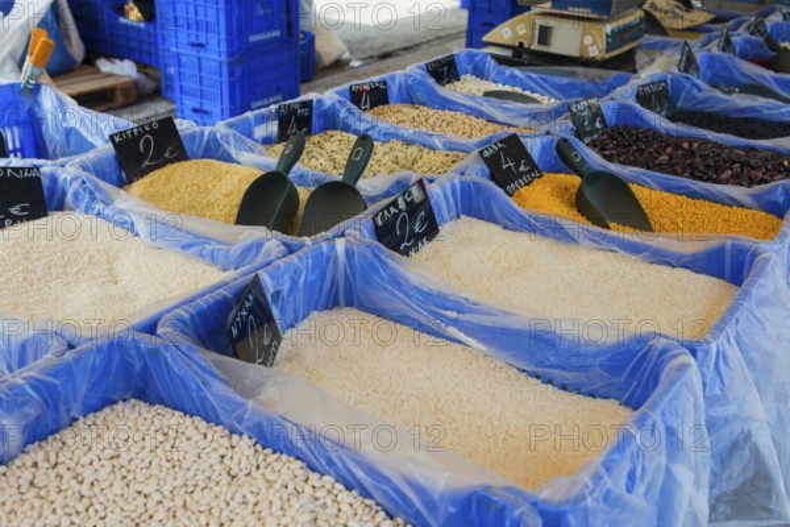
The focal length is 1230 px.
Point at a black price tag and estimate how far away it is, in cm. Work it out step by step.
Location: (254, 327)
Opposite edges: (256, 274), (257, 362)
Apparent size = √((257 − 256)² + (362 − 274)²) = 88 px
True size ≈ 13.1 cm
Distance from the camera = focal length × true size ÷ apparent size = 1230 × 13.1 ÷ 88 = 183.1 cm
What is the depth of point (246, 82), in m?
3.642
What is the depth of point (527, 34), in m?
3.382
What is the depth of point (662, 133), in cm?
280.5
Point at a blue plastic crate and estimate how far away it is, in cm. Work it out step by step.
Location: (235, 82)
Opposite edges: (174, 94), (298, 69)
Apparent size = √((298 − 174)² + (94 − 69)²) = 126 px
True size ≈ 37.5 cm
Distance from the camera = focal length × true size ÷ apparent size = 1230 × 37.5 ÷ 126 = 366.1 cm
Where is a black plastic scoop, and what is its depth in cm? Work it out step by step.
Location: (337, 194)
Opposite edges: (310, 235), (371, 138)
Apparent size = √((371 − 310)² + (235 − 138)²) = 115 px
True size ≈ 20.7 cm
Distance from the camera = focal length × true size ÷ apparent size = 1230 × 20.7 ÷ 115 = 221.4 cm
